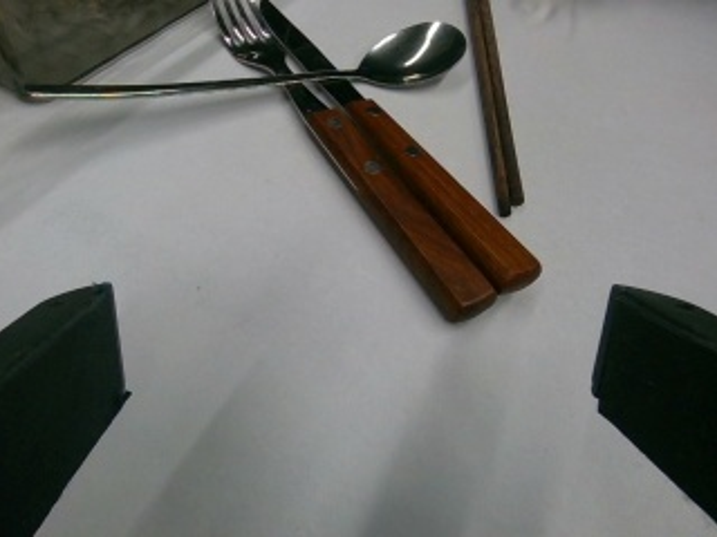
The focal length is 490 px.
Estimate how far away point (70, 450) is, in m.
0.072
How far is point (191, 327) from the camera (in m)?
0.139
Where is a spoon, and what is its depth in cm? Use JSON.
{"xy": [417, 52], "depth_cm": 21.5}
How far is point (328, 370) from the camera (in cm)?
13.5
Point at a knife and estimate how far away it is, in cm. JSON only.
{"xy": [458, 285], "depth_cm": 14.3}
